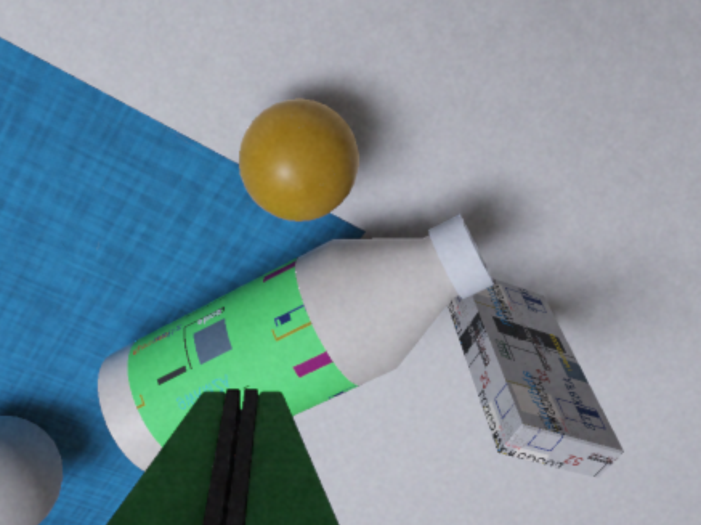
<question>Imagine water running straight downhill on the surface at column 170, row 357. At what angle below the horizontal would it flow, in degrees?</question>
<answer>about 69°</answer>
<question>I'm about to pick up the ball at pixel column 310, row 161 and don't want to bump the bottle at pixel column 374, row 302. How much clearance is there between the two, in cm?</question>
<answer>about 1.6 cm</answer>
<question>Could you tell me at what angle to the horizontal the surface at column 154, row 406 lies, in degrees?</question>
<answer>about 37°</answer>
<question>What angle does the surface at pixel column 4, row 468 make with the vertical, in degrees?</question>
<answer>about 27°</answer>
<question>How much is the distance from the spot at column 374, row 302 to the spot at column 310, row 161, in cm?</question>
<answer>about 5.9 cm</answer>
